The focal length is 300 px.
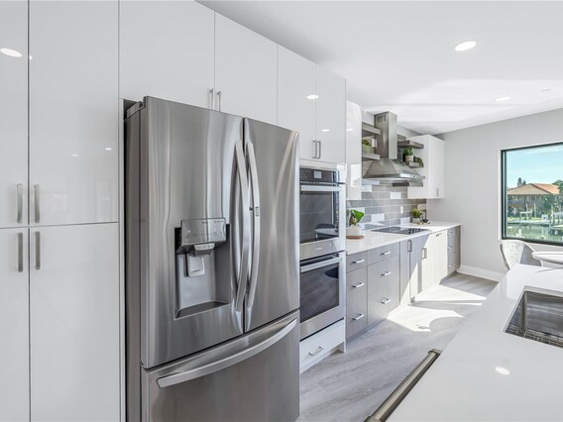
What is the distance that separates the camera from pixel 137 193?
4.01 ft

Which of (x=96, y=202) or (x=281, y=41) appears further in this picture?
(x=281, y=41)

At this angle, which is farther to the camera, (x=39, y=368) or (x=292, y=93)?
(x=292, y=93)

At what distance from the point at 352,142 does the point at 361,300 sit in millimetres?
1583

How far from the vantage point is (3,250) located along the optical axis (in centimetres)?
101

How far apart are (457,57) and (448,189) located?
3229 mm

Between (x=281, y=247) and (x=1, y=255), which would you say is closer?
(x=1, y=255)

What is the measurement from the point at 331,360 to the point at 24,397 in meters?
2.02

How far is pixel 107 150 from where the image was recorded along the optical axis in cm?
125

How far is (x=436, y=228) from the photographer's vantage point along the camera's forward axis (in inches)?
172

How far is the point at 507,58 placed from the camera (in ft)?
8.46

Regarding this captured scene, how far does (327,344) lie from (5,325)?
2004 mm

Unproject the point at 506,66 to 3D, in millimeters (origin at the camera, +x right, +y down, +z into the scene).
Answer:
(2008, -1288, 2730)

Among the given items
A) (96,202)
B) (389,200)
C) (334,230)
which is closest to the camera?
(96,202)

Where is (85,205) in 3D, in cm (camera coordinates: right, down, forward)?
(-81, -2, 119)

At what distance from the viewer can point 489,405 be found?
0.69 meters

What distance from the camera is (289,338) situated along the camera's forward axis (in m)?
1.69

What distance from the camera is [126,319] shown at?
1.31m

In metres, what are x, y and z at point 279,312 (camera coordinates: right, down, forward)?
(-0.02, 0.56, 1.64)

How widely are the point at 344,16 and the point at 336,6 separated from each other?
0.40ft

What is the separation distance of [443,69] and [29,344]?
3464 millimetres

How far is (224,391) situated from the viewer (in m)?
1.37

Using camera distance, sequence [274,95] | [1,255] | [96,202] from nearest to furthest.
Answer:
1. [1,255]
2. [96,202]
3. [274,95]
